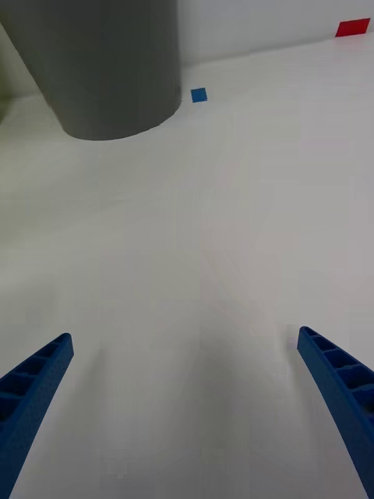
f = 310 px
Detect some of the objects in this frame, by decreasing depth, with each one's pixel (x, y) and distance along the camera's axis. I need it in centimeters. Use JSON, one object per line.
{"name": "red square", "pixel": [358, 26], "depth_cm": 44.6}
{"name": "blue square", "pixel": [199, 94], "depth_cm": 38.8}
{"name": "gray trash bin", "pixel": [107, 69], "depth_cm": 28.7}

